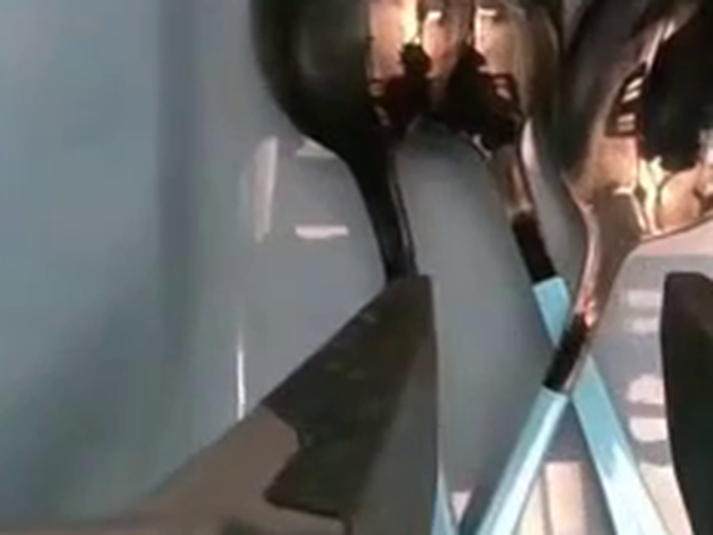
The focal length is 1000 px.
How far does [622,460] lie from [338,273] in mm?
50

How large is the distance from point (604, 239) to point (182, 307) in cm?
6.1

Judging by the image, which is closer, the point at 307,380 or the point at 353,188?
the point at 307,380

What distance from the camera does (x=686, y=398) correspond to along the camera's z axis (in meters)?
0.093

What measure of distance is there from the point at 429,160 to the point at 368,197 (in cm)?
1.2

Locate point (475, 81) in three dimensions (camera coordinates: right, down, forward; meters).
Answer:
(0.016, -0.025, 0.130)

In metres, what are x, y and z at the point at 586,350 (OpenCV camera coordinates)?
(0.033, 0.012, 0.141)

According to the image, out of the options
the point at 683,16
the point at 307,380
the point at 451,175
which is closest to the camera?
the point at 307,380

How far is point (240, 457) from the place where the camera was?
0.068 m

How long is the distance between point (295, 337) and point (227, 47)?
0.043 metres

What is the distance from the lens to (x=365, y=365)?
0.268ft

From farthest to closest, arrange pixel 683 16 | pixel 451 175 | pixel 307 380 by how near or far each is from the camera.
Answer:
1. pixel 451 175
2. pixel 683 16
3. pixel 307 380

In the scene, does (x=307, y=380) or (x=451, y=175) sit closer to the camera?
(x=307, y=380)

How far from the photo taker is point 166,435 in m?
0.145

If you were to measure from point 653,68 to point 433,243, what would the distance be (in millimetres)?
40

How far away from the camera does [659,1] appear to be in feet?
0.401

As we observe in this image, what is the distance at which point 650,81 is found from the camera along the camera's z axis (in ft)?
0.410

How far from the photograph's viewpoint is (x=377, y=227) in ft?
0.461

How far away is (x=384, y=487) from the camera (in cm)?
7.3

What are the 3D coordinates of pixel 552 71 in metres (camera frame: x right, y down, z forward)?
(0.027, -0.027, 0.132)

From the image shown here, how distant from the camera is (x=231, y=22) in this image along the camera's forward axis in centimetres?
14.5
